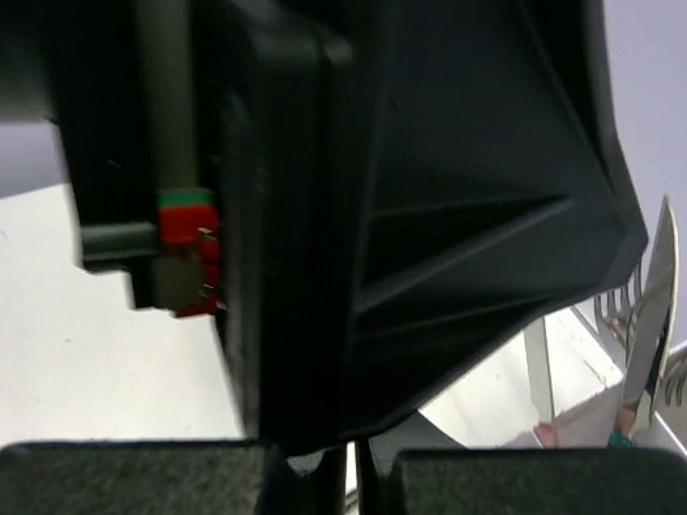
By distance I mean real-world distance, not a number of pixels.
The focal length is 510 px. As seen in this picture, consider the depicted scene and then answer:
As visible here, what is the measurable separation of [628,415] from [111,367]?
1.133ft

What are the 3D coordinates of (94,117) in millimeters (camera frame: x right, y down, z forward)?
(-31, -17, 65)

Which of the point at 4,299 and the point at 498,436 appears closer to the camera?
the point at 498,436

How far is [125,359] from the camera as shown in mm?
389

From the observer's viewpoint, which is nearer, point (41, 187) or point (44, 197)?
point (44, 197)

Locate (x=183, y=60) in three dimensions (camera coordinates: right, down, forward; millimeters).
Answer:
(-20, -25, 66)

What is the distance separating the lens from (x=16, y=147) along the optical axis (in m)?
0.526

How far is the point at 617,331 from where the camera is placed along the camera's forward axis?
0.802 feet

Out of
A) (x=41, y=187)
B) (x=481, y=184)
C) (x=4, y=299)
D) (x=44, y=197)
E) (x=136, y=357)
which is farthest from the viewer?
(x=41, y=187)

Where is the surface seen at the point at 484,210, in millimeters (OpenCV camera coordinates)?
(19, -6, 70)

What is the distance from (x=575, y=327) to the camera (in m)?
0.402

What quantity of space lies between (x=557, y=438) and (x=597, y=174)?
21.2 centimetres

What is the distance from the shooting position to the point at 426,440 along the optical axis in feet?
0.257

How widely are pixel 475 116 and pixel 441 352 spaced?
3.4 centimetres

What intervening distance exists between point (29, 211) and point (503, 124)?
21.12 inches

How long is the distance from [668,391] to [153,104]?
26.4 centimetres

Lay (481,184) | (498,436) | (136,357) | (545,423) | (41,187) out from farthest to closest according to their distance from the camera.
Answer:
(41,187) → (136,357) → (498,436) → (545,423) → (481,184)

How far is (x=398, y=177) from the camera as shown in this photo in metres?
0.061

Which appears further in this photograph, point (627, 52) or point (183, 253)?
point (627, 52)

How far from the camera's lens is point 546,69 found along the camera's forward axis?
6.4cm

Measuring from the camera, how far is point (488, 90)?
61 millimetres

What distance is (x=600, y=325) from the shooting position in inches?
9.73

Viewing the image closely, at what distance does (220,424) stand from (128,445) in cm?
34.3
